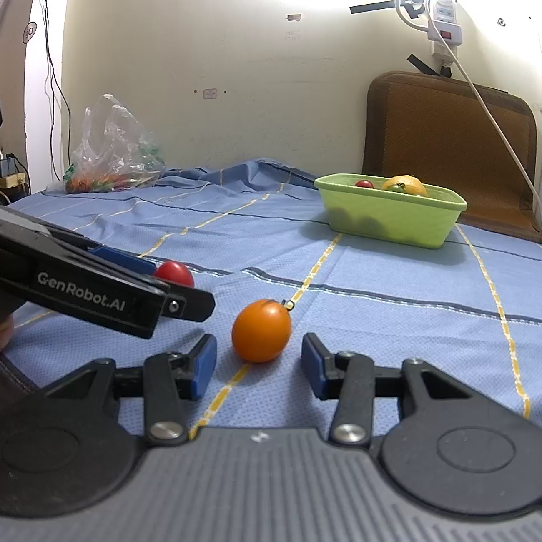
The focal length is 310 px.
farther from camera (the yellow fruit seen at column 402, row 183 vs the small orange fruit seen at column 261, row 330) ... the yellow fruit
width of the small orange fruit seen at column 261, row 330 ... 1.2 inches
